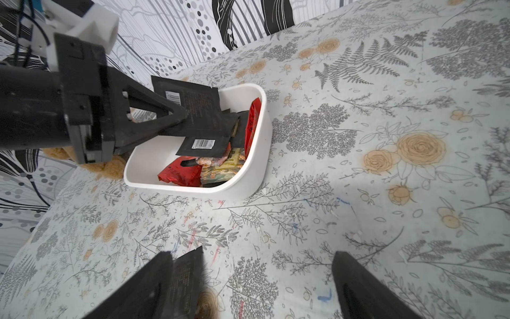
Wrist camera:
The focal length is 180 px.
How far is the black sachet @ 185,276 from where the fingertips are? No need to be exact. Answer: approx. 18 centimeters
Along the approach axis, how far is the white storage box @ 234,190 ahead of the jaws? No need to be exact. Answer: approx. 11 centimeters
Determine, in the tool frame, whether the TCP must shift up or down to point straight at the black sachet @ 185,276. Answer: down
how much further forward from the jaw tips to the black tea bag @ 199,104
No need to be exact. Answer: approx. 19 centimeters
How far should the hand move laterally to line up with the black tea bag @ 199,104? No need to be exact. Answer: left 8 centimeters
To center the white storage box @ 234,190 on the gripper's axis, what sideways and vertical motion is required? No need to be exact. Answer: left 2 centimeters; down 3 centimeters
